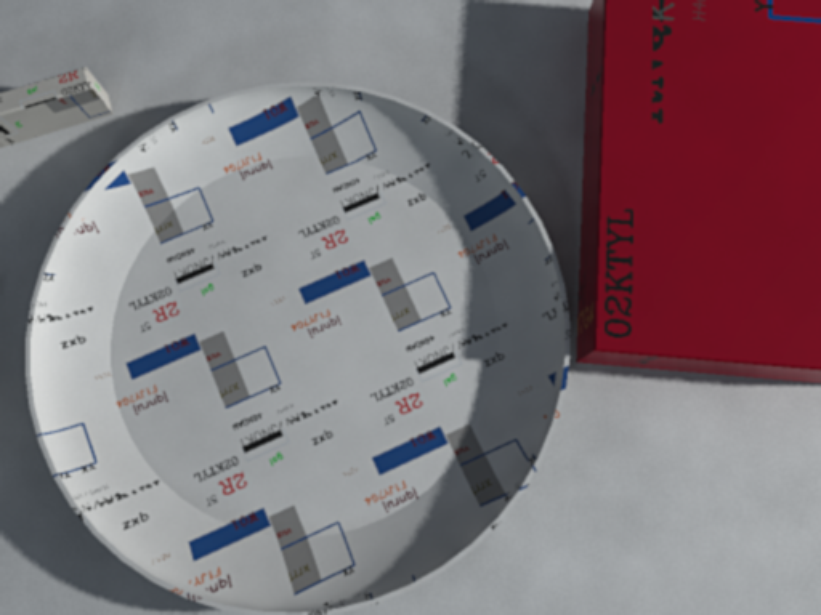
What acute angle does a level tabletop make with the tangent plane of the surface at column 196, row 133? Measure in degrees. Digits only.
36

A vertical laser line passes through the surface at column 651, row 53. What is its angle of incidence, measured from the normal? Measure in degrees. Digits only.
0

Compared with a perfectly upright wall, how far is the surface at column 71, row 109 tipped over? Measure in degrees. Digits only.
0

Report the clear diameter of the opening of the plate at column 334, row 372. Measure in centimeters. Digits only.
18.4

